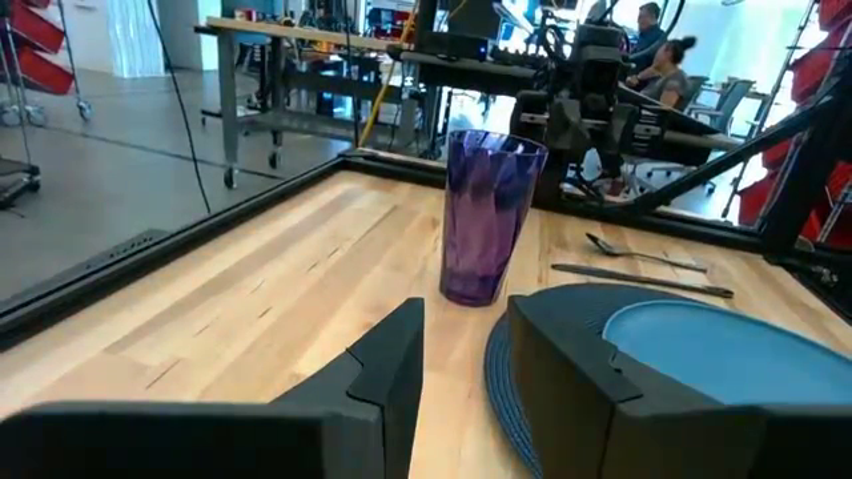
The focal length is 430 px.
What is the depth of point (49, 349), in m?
0.303
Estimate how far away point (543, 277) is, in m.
0.509
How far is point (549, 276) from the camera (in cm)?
51.5
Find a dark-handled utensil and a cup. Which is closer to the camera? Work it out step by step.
Dark-handled utensil: pixel (716, 292), depth ≈ 53.0 cm
Cup: pixel (495, 164), depth ≈ 36.2 cm
Depths: 36.2 < 53.0
Closer: cup
